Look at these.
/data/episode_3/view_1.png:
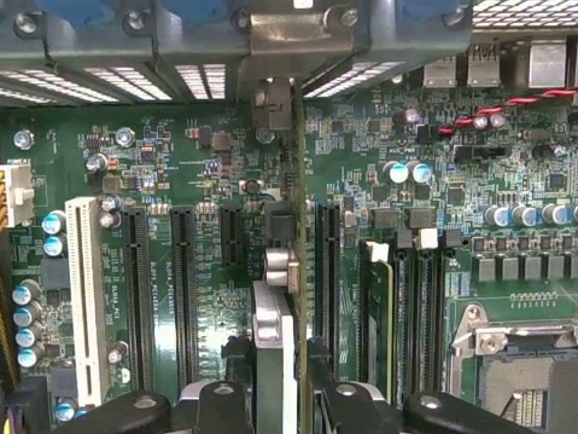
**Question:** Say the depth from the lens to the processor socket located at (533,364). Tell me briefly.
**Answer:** 23.0 centimetres or so.

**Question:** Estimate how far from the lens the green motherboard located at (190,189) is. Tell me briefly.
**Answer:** 20.1 centimetres from the camera.

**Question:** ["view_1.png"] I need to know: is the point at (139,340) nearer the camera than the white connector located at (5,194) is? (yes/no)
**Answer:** no

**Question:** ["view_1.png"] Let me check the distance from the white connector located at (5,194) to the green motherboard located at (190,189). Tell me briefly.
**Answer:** 7.2 centimetres

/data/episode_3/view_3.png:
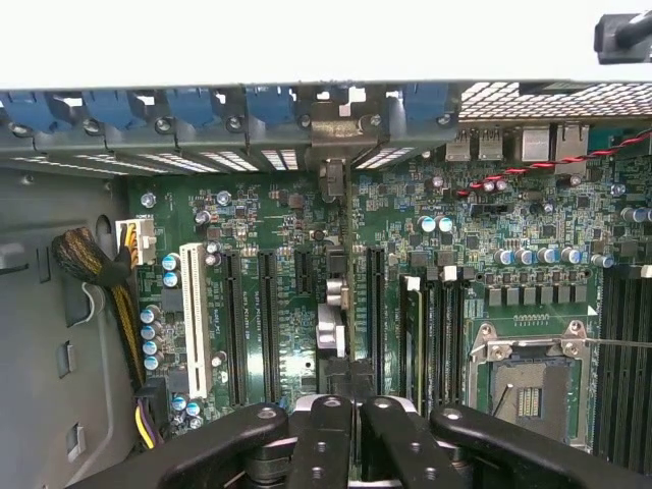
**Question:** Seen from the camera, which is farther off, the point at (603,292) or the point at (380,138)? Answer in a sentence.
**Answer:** The more distant is the point at (603,292).

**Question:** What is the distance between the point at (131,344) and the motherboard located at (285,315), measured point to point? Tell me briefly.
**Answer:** Just about 8.8 centimetres.

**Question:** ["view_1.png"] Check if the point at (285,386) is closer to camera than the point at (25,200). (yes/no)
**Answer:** yes

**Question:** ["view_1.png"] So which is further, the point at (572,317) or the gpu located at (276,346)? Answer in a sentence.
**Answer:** The point at (572,317) is the farther one.

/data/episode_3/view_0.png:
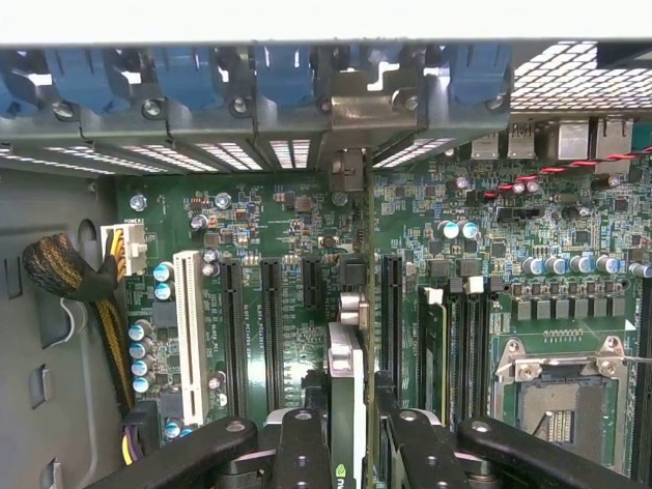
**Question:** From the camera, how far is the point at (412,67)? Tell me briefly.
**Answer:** Estimated at 9.7 centimetres.

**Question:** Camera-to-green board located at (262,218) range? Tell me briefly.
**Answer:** 20.9 centimetres from the camera.

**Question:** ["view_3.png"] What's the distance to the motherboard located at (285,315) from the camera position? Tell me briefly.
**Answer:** Approximately 23.6 centimetres.

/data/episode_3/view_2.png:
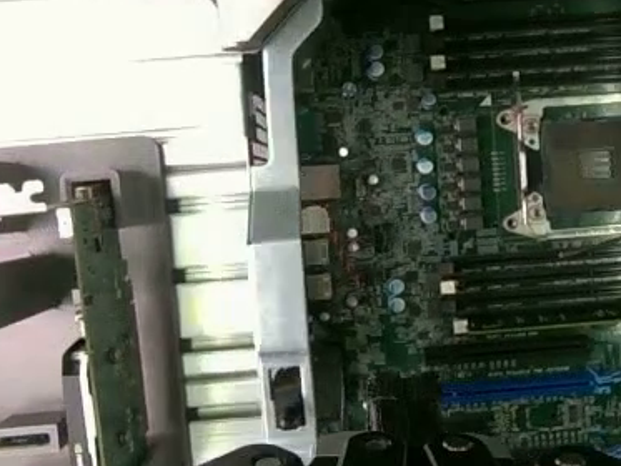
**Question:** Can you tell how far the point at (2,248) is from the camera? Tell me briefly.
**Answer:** Roughly 38.4 centimetres from the viewpoint.

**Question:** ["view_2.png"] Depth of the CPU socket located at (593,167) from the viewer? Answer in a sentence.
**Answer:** It's 34.0 centimetres away.

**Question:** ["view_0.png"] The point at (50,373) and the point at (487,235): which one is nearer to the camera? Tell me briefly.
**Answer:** Looks like the point at (50,373).

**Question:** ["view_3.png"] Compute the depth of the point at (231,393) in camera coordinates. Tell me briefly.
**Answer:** 23.7 centimetres or so.

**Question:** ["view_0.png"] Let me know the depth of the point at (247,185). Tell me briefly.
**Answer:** Around 20.7 centimetres.

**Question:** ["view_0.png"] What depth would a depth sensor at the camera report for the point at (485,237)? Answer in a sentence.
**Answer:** It's about 21.5 centimetres away.

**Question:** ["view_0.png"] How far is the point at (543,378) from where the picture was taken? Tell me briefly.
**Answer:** Maybe 22.1 centimetres.

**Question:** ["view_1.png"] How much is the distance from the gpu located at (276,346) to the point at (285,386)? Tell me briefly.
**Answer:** Straight line: 1.2 centimetres.

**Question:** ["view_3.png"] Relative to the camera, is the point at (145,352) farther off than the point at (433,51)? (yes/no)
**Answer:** yes

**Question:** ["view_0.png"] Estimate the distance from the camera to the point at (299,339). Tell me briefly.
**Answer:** Somewhere near 21.5 centimetres.

